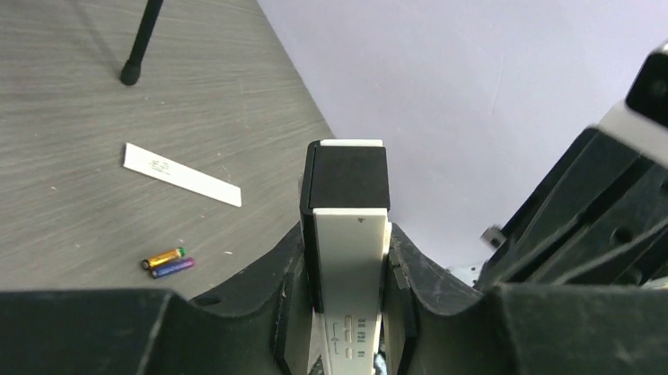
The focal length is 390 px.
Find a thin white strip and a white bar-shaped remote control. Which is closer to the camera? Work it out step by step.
Thin white strip: at (183, 175), depth ≈ 44.3 cm
White bar-shaped remote control: at (349, 258), depth ≈ 10.7 cm
Comparison: 10.7 < 44.3
Closer to the camera: white bar-shaped remote control
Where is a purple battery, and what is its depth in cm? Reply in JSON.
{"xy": [173, 267], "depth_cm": 36.8}
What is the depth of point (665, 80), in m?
0.190
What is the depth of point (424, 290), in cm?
7.7
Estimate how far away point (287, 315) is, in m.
0.078
